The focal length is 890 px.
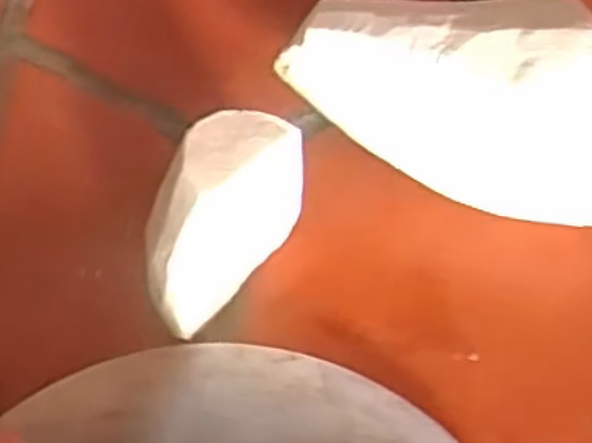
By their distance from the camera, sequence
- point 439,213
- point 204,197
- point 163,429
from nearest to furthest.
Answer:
point 204,197
point 163,429
point 439,213

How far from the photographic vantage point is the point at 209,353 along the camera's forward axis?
0.435 m

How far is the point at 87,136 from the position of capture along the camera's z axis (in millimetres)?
497

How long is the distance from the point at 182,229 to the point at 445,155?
5.30 inches

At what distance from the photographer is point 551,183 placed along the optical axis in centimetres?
41.9

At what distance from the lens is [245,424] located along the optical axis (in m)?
0.422

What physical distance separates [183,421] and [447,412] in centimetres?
12.6

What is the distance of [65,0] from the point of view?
1.804ft

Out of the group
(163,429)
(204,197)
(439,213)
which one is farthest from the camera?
(439,213)

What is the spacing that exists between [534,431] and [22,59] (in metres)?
0.355

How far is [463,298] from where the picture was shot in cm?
45.2

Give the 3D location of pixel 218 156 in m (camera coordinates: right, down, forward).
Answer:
(-0.034, -0.028, 0.389)

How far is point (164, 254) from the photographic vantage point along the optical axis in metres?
0.402

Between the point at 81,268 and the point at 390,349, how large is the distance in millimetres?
167

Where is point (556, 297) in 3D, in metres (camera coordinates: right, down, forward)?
(0.131, 0.038, 0.448)

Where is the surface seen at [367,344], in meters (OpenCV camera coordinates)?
(0.035, 0.061, 0.444)

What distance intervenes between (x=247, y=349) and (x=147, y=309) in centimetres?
5.9

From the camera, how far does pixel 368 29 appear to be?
421mm

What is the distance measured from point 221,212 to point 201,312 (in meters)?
0.065

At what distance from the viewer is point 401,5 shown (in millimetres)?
429

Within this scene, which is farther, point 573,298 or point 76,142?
point 76,142

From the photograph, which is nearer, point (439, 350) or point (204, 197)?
point (204, 197)
